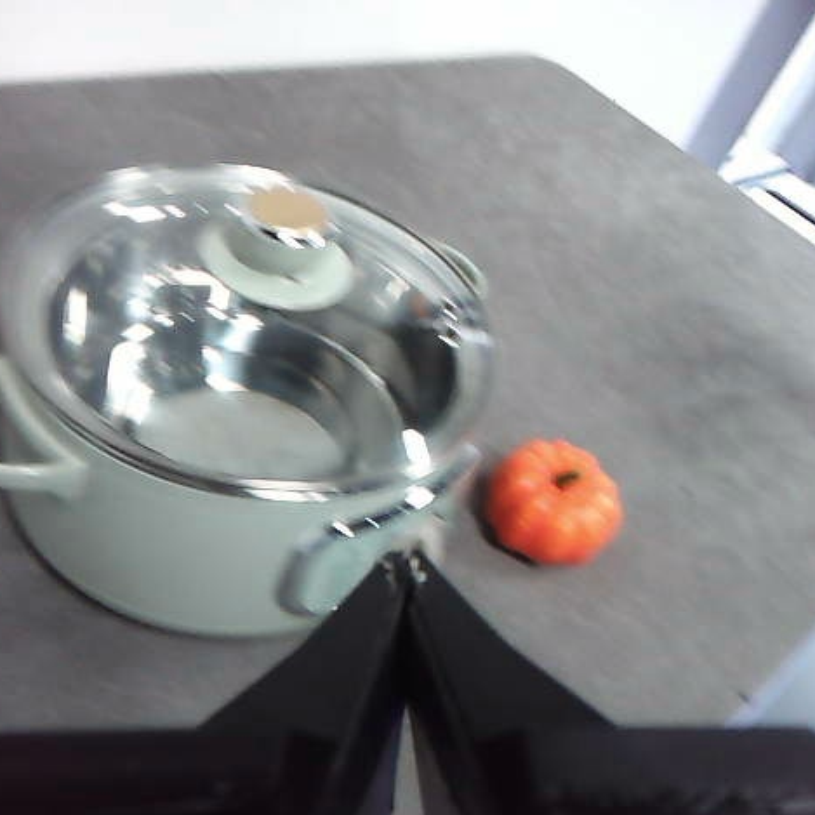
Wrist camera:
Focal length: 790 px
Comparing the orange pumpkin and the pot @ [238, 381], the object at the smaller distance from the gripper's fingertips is the orange pumpkin.
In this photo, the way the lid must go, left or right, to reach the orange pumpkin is right.
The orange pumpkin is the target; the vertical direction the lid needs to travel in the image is down.
